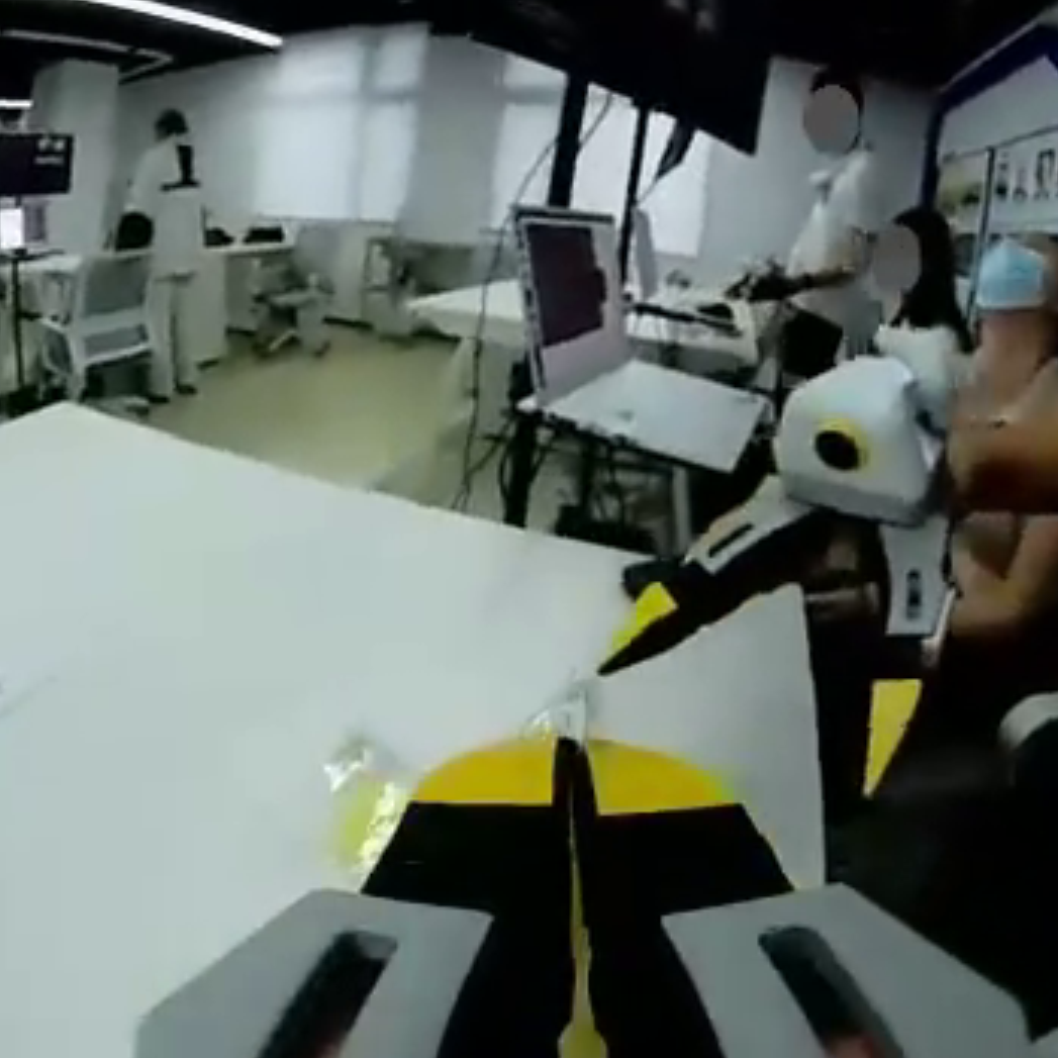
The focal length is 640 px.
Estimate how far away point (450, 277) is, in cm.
477.4
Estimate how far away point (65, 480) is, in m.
0.641
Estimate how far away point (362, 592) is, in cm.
56.3
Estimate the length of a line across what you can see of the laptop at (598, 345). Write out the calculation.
Physical size: about 34.2 cm
Edges: (519, 250), (702, 468)
Size in the image = sqrt((702 - 519)^2 + (468 - 250)^2) = 285 px
